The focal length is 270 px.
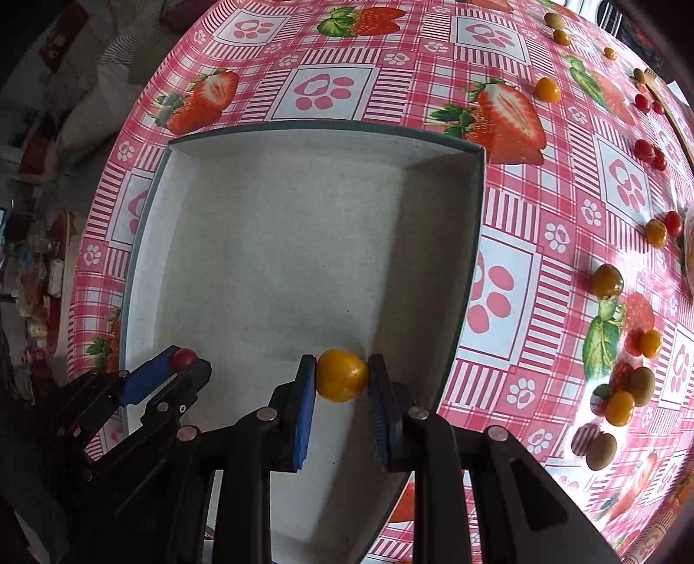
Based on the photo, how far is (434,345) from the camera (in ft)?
0.41

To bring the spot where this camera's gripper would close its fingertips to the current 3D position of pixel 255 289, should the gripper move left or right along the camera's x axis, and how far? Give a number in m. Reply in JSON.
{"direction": "left", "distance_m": 0.053}

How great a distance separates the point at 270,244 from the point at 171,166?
0.361 ft

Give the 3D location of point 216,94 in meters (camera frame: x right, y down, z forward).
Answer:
(-0.119, -0.193, 0.181)

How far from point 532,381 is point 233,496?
0.15 m

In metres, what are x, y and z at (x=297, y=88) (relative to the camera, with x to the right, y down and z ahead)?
(-0.034, -0.166, 0.164)

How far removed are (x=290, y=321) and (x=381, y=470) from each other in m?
0.10

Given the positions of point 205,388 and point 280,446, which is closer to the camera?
point 280,446

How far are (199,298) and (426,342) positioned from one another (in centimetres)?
14.8

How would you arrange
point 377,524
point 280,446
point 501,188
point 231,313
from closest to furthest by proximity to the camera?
point 280,446, point 377,524, point 501,188, point 231,313

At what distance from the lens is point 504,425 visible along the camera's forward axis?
0.12 m

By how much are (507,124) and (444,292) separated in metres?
0.13

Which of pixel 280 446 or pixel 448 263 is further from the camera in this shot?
pixel 448 263

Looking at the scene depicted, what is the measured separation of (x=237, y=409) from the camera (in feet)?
0.51

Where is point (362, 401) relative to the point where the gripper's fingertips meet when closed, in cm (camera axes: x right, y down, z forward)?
(1.1, 2.1, 0.9)

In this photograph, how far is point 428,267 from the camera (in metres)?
0.13

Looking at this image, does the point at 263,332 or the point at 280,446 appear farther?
the point at 263,332

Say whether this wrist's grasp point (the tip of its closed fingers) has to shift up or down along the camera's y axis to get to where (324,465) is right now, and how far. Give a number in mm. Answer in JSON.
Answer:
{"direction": "down", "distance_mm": 69}

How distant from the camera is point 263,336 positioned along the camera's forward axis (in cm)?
15.4

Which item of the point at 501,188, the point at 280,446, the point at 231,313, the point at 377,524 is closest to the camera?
the point at 280,446

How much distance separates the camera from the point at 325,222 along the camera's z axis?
5.83 inches

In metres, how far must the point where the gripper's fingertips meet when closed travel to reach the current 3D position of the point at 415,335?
0.04

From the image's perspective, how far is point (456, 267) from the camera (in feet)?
0.40

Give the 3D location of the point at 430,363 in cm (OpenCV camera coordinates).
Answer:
(4.5, 3.3, 12.5)

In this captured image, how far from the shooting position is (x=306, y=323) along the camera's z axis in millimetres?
147

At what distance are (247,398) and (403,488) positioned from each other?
10.8 cm

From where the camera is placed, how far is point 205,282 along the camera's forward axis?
0.17 metres
